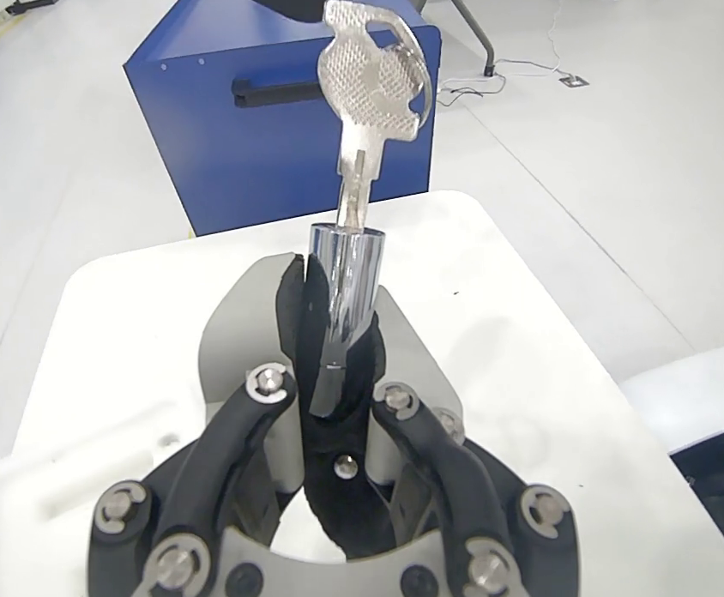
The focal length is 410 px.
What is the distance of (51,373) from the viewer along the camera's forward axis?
1.447ft

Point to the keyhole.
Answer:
(347, 232)

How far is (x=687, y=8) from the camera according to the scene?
3.105m

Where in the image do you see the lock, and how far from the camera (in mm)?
(343, 281), 104 mm

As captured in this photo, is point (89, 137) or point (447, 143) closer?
point (447, 143)

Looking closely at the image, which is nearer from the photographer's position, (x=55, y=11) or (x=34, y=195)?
(x=34, y=195)

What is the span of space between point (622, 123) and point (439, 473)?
2.469m

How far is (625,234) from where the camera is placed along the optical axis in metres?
1.493

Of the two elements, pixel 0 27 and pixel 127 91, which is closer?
pixel 127 91

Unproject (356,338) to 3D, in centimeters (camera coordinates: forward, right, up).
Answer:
(10.6, -0.2, -1.0)

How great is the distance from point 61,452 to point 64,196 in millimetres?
1896

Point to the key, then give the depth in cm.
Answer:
(371, 87), 9.7 cm

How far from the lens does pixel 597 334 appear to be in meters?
1.221

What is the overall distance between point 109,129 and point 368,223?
2.266 m

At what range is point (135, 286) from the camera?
53.3 cm

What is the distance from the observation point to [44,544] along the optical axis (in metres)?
0.297

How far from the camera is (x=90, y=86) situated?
8.502ft

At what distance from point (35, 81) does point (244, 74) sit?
343.4 cm

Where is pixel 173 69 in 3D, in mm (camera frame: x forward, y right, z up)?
(506, -244, 297)

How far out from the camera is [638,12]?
10.063ft
